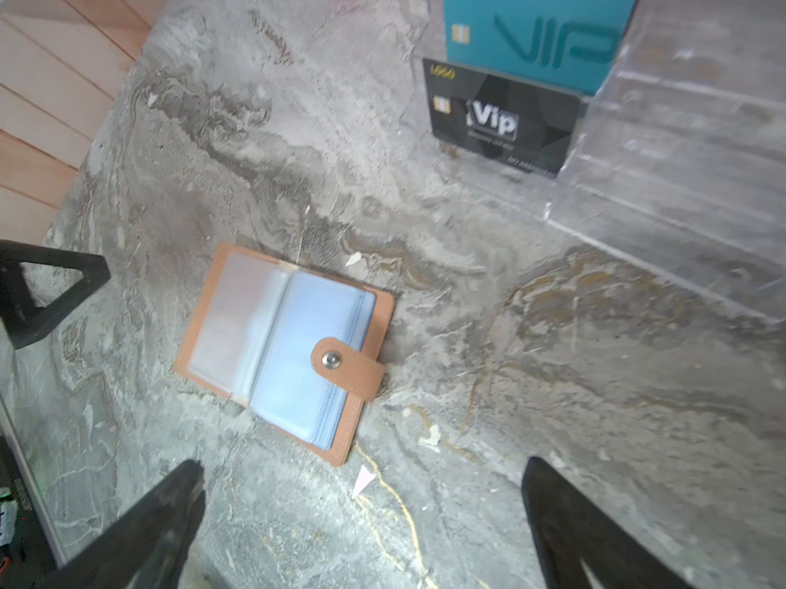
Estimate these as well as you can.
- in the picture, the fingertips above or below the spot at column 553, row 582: above
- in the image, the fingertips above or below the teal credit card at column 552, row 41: below
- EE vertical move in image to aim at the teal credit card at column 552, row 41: up
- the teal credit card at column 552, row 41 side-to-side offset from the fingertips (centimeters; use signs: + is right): 8.5
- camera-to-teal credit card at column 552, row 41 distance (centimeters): 15.2
